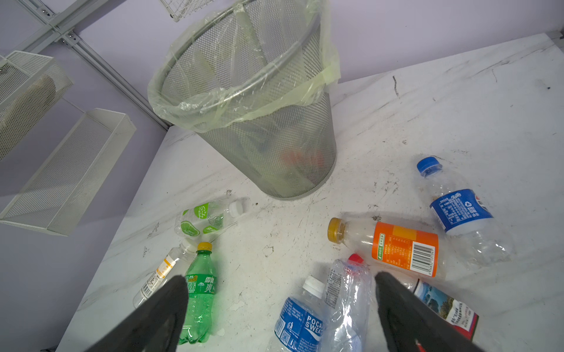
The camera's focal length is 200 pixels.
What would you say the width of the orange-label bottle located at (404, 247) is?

roughly 2.0 inches

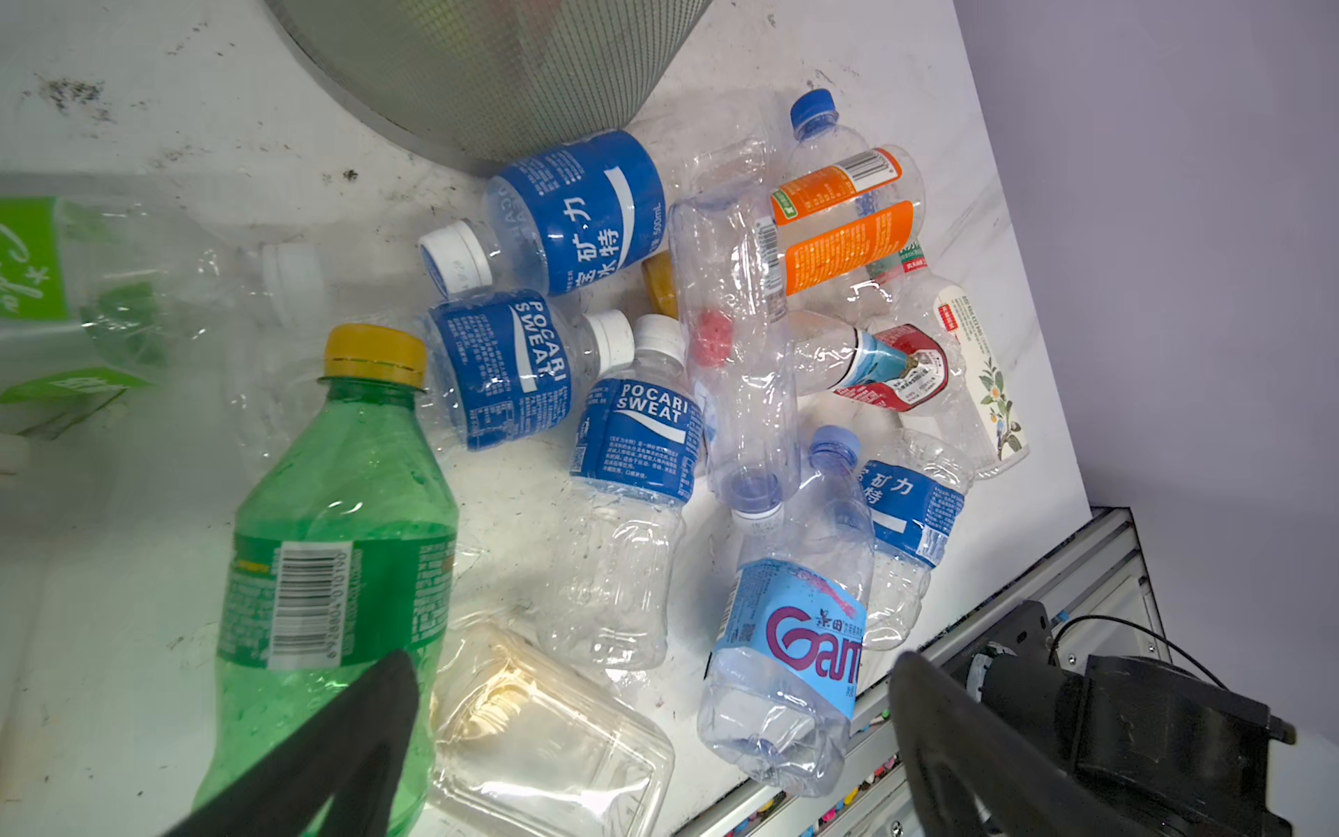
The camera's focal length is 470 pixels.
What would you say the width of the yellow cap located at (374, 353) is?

roughly 0.6 inches

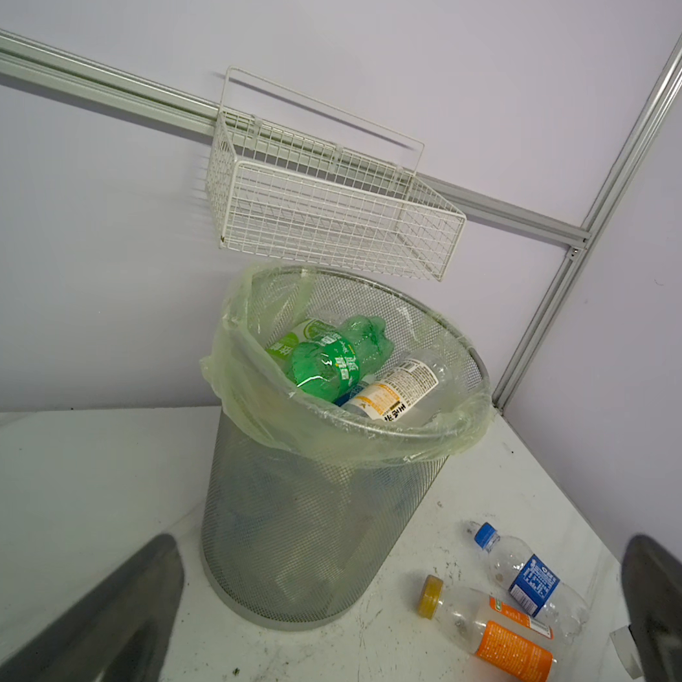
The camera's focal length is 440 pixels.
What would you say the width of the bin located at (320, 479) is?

roughly 9.0 inches

